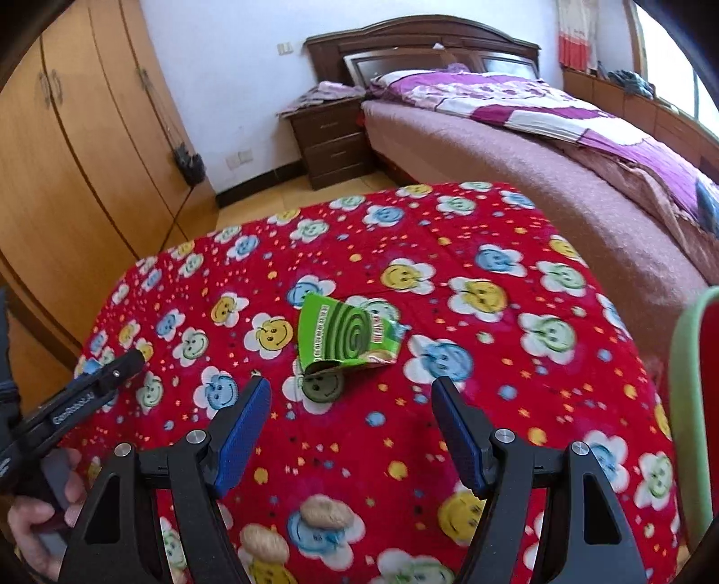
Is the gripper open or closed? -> The gripper is open.
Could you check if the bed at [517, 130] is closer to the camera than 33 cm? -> nope
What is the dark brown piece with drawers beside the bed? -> It is a nightstand.
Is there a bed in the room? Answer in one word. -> Yes
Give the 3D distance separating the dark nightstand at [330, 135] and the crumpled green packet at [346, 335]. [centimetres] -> I'd say 155.0 cm.
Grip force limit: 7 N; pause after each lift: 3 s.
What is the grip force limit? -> The grip force limit is 7 N.
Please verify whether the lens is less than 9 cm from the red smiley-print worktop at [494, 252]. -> nope
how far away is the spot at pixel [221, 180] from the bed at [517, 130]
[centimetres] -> Somewhere around 176.4 cm.
